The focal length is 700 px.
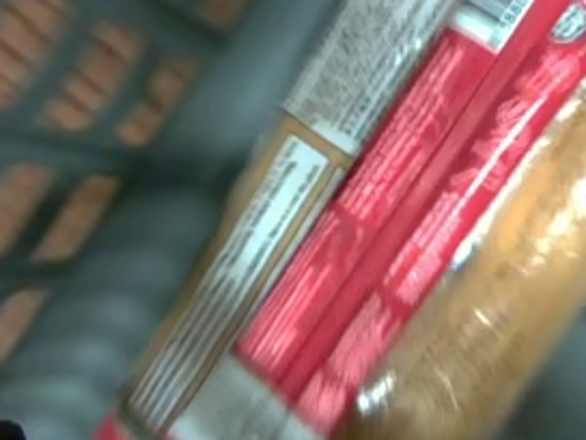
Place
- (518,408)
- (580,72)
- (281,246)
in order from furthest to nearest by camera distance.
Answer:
1. (518,408)
2. (281,246)
3. (580,72)

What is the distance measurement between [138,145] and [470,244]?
0.09m

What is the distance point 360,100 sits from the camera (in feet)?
0.48

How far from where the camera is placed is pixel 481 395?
0.15m

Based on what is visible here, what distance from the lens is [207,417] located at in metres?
0.16

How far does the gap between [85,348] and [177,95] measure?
0.08 m

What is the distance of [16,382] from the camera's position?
8.01 inches

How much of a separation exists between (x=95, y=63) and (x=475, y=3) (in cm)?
7.8

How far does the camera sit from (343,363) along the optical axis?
0.476 ft

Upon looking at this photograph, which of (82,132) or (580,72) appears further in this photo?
(82,132)

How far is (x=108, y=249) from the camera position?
0.625 feet

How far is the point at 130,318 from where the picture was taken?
197mm

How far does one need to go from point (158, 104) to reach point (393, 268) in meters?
0.07

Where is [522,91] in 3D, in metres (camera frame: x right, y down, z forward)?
(0.045, -0.025, 0.133)

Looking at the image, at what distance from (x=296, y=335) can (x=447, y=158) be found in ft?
0.16

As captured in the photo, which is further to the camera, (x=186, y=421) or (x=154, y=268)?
(x=154, y=268)

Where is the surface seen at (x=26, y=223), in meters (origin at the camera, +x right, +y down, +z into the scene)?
(-0.059, 0.001, 0.166)

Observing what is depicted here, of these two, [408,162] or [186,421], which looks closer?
[408,162]

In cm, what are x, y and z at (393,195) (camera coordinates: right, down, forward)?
(2.1, -0.5, 14.1)

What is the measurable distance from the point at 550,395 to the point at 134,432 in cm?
10.2

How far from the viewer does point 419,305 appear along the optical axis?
14.0 centimetres

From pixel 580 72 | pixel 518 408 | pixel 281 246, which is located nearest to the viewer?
pixel 580 72

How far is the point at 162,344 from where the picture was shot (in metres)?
0.17
